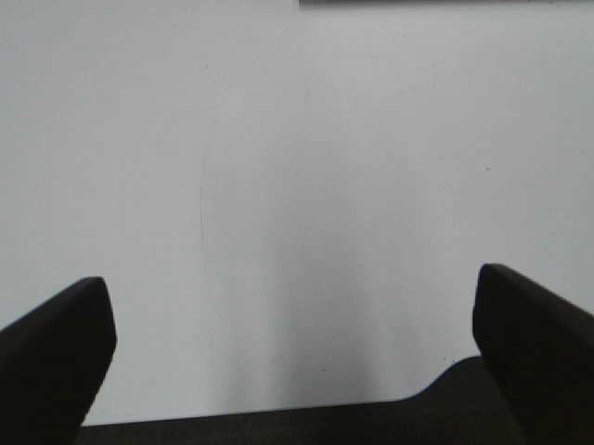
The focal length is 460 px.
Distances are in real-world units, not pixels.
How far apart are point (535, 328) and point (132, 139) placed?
0.36 m

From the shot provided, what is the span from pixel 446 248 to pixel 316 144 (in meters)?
0.14

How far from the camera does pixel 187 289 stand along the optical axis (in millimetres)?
341

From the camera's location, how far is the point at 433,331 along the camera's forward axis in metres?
0.33

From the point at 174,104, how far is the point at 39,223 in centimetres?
14.7

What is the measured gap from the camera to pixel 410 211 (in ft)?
1.21

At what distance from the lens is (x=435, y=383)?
31.3 centimetres

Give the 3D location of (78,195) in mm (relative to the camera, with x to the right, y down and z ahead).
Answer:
(-174, -6, 371)

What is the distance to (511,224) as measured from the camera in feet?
1.19

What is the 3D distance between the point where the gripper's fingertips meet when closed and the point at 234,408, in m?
0.22

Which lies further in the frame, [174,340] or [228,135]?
[228,135]

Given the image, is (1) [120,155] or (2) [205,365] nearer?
(2) [205,365]

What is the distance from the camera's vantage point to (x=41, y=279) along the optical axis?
343 millimetres

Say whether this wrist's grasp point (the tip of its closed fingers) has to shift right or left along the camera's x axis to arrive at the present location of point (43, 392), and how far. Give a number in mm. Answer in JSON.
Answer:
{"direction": "left", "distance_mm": 49}

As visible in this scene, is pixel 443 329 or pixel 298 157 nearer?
pixel 443 329

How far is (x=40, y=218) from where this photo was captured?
362 mm

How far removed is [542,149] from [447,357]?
0.20m

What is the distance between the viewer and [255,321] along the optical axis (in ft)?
1.09

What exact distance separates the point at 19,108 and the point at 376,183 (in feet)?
1.03

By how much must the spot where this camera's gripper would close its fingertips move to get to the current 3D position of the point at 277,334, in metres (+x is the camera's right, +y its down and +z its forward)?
(-0.013, 0.063, 0.207)

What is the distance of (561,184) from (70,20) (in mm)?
467

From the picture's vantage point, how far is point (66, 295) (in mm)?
106

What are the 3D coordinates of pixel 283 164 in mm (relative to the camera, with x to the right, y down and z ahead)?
(-10, -32, 384)

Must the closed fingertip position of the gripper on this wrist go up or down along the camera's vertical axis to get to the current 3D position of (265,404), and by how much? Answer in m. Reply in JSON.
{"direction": "down", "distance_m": 0.104}

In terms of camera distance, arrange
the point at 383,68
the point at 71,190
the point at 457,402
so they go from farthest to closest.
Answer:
the point at 383,68, the point at 71,190, the point at 457,402

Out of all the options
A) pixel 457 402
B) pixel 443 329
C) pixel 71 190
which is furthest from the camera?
pixel 71 190

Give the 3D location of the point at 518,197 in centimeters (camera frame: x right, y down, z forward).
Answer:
(18.0, -0.4, 37.2)
